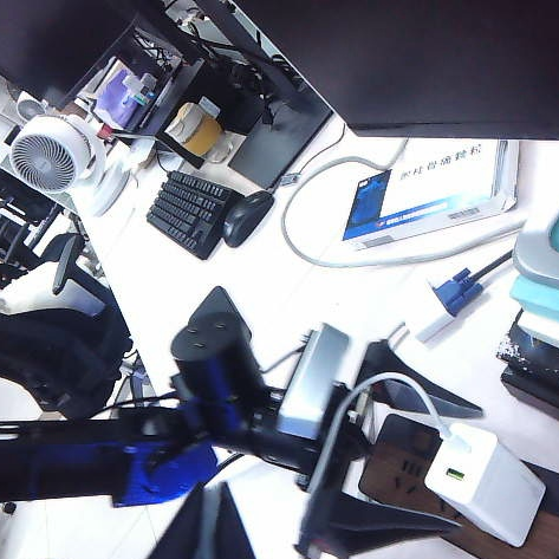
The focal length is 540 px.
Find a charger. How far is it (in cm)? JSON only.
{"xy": [483, 481], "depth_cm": 30.6}
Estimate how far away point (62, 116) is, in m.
1.563
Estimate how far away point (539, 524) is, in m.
0.335
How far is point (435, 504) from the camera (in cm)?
39.1
